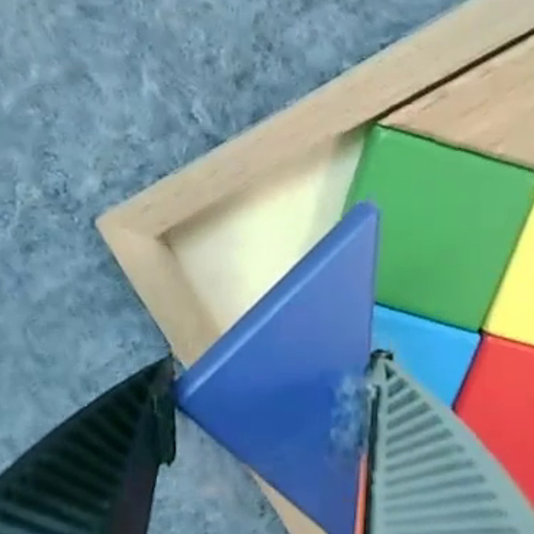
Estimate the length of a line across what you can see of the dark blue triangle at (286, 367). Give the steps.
Real size ~ 3.2 cm
Opposite edges: (197, 361), (363, 374)
Apparent size = sqrt((363 - 197)**2 + (374 - 361)**2) = 167 px
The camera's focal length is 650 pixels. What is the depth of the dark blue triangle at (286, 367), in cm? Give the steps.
Depth = focal length * real size / apparent size = 650 * 3.2 / 167 = 12.5 cm
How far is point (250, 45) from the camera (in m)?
0.137
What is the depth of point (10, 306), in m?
0.158
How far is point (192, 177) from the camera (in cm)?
13.7
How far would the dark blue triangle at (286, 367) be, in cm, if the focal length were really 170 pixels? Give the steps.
Depth = focal length * real size / apparent size = 170 * 3.2 / 167 = 3.3 cm
